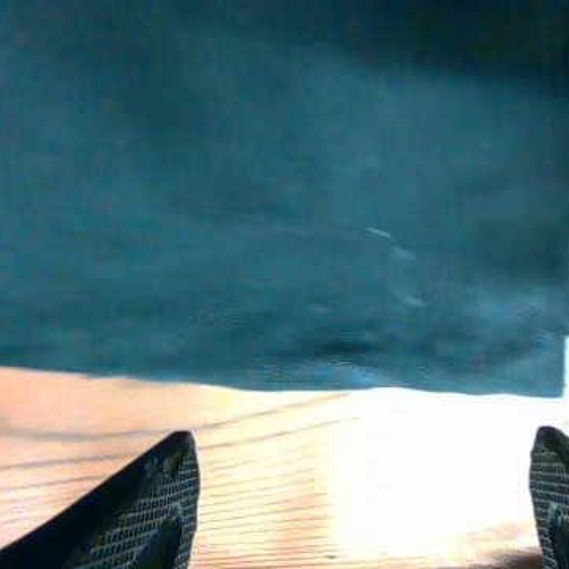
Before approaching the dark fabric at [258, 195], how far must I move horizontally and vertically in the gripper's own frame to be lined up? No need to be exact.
2cm left; 4cm up.
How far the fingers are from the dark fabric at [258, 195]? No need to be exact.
Roughly 6cm.
